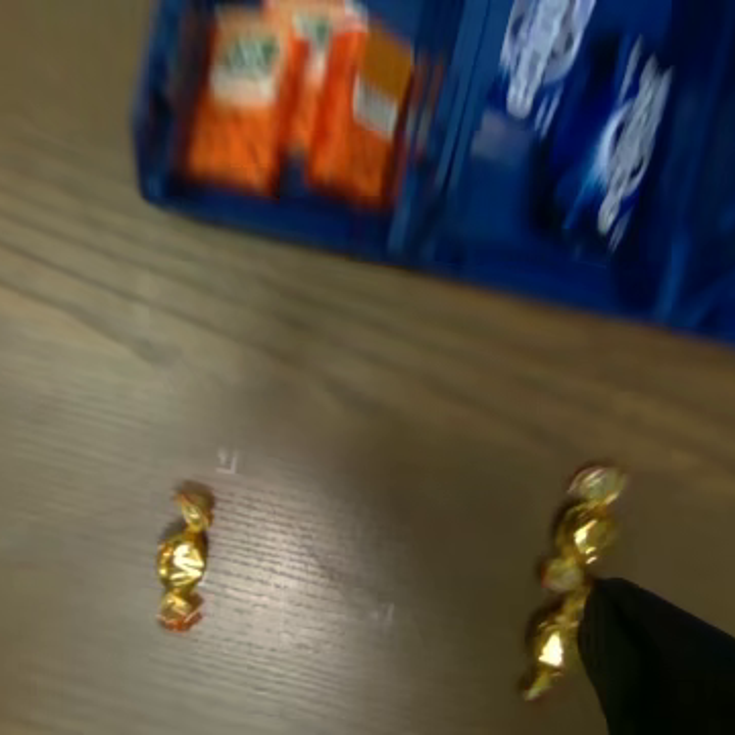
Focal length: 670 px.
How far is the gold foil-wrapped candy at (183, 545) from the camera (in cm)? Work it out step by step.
True size ≈ 6.1 cm
Edges: (174, 629), (190, 485)
Apparent size = √((190 - 174)² + (629 - 485)²) = 145 px
Distance = focal length · true size / apparent size = 670 · 6.1 / 145 = 28.2 cm
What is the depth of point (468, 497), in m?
0.28
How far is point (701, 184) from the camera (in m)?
0.23
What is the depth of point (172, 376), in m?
0.28
